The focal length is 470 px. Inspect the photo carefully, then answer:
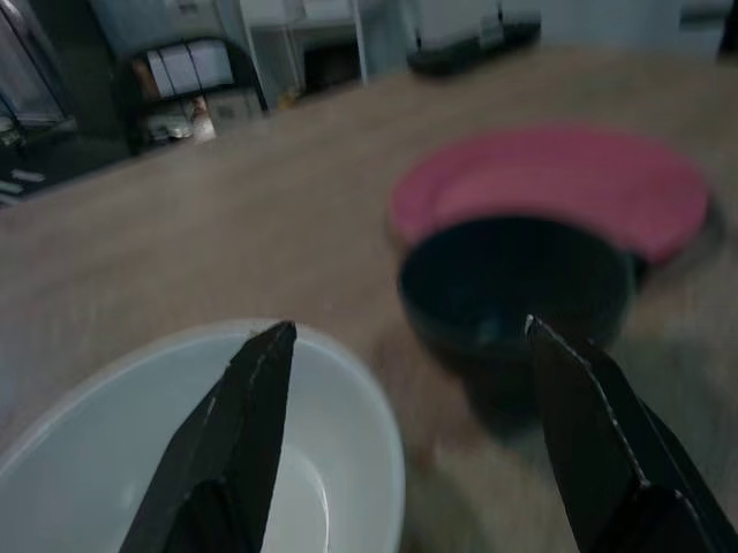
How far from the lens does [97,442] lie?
197 mm

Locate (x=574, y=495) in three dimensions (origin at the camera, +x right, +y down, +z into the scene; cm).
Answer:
(3.6, 4.0, 8.2)

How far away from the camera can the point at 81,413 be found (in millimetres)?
198

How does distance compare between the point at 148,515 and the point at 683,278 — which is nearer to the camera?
the point at 148,515

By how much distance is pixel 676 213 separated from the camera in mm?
297

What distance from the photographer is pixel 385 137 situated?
1.705ft

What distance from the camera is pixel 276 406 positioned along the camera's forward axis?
0.093 m

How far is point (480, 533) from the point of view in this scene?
0.172m

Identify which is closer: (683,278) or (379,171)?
(683,278)

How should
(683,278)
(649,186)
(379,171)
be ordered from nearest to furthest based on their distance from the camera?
(683,278) < (649,186) < (379,171)

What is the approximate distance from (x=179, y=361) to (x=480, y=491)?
5.52 inches

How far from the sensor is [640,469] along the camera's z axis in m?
0.065

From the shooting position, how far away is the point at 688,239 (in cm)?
27.2

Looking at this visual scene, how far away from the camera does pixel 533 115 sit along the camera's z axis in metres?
0.501

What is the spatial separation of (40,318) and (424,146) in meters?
0.363

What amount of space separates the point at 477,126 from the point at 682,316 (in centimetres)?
31.9

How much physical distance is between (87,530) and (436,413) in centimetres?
15.0

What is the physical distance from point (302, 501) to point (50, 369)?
209 mm

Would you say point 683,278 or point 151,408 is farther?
point 683,278

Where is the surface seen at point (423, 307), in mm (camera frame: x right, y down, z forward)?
(24, 17, 214)

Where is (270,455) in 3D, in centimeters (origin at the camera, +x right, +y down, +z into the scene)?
(-1.8, 3.4, 8.7)

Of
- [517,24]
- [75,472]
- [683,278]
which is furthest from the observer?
[517,24]

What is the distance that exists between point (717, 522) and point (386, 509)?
3.78 inches
